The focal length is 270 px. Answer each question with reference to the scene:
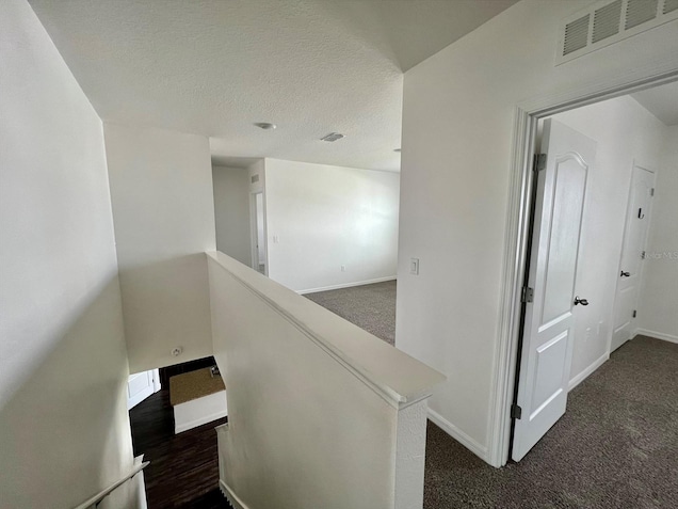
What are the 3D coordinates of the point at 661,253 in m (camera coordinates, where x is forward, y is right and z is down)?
(3.21, 3.79, -0.01)

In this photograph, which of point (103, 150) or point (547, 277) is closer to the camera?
point (547, 277)

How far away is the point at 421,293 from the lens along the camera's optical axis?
1938 mm

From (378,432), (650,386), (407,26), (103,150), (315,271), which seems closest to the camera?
(378,432)

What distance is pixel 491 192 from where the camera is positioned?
1.48 m

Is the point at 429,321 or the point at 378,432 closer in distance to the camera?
the point at 378,432

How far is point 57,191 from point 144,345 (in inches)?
98.1

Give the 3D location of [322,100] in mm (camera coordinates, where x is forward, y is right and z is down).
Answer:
(2347, -142, -1316)

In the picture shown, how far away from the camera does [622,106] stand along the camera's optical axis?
7.53 ft

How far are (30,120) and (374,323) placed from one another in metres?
3.69

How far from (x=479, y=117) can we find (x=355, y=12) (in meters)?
0.83

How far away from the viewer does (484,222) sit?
152 centimetres

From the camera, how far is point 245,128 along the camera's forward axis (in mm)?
3095

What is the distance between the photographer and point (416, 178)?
190cm

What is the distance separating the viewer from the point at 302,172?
5227mm

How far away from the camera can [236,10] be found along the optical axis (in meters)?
1.33

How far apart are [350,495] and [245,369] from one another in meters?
1.47

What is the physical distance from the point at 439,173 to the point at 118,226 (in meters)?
3.35

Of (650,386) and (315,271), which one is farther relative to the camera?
(315,271)

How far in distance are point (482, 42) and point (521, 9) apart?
195mm

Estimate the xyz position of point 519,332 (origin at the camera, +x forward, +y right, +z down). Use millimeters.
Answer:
(1555, 1029, 444)

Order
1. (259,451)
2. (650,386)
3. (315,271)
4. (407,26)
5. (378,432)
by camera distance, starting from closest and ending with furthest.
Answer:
1. (378,432)
2. (407,26)
3. (259,451)
4. (650,386)
5. (315,271)

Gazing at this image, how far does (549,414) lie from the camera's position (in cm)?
185
